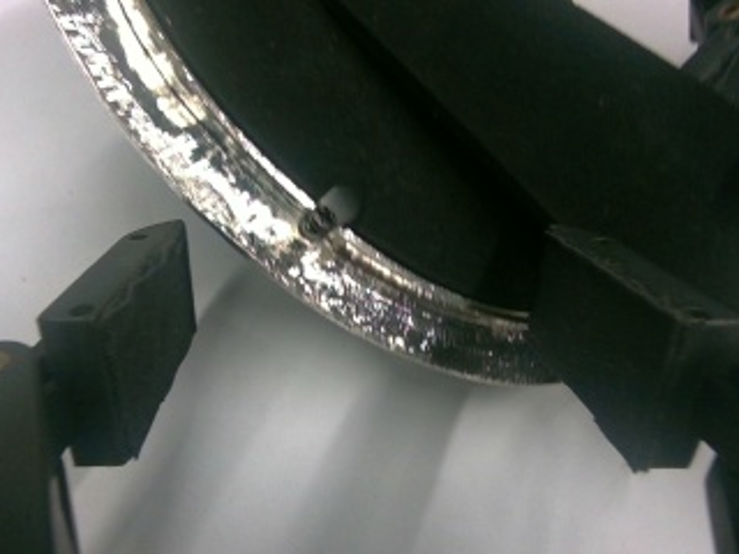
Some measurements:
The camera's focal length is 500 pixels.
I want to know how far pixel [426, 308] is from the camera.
About 9.0 centimeters
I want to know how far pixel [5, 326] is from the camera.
About 9.5 centimeters
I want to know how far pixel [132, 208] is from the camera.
About 11.7 centimeters
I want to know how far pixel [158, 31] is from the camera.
About 7.7 centimeters
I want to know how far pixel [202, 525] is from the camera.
About 9.0 centimeters
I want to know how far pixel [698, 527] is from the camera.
About 12.1 centimeters
